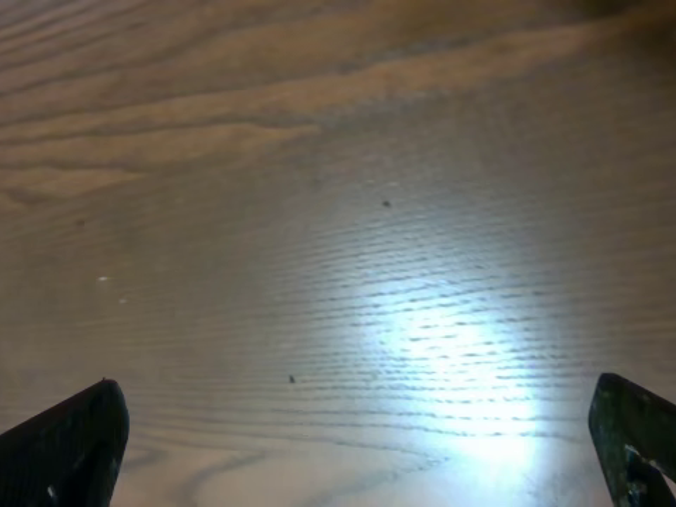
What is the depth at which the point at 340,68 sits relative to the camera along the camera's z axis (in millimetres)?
196

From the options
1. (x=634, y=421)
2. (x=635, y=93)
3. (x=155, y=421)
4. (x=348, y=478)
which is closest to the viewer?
(x=634, y=421)

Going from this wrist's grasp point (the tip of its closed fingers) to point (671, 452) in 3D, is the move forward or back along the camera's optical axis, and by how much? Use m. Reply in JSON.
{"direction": "back", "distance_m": 0.025}

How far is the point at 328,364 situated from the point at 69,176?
181mm

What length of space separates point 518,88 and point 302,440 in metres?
0.219

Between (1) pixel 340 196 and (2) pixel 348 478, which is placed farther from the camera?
(2) pixel 348 478

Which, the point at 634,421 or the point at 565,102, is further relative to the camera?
the point at 565,102

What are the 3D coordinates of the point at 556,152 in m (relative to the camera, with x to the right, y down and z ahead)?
(0.088, -0.040, 0.180)

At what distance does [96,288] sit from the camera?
28.3 cm

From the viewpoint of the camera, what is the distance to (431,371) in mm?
229

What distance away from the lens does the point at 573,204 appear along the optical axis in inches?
7.23

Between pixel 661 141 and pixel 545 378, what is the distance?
11.2cm

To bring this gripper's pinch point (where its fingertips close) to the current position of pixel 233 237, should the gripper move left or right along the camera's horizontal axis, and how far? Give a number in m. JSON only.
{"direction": "left", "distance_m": 0.057}

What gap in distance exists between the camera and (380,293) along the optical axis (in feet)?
0.734

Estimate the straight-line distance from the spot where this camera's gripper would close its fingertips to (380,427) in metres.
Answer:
0.167

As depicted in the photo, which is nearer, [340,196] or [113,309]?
[340,196]

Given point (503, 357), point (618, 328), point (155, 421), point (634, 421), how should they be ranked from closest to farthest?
point (634, 421) < point (618, 328) < point (503, 357) < point (155, 421)

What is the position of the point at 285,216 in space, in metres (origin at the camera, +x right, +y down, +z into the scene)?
(-0.026, -0.018, 0.227)

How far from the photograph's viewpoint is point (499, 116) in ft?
0.597

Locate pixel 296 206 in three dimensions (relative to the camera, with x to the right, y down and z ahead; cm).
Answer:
(-2.0, -2.3, 22.3)

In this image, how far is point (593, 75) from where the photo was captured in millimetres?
167

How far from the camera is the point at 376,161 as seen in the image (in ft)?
0.669

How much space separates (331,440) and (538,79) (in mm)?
212

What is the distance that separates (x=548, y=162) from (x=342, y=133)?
8.8 centimetres

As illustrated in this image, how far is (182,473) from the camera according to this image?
31.3 centimetres

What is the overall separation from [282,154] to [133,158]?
0.087 metres

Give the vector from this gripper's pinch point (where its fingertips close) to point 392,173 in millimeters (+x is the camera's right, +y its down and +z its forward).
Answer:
(22, -70, 109)
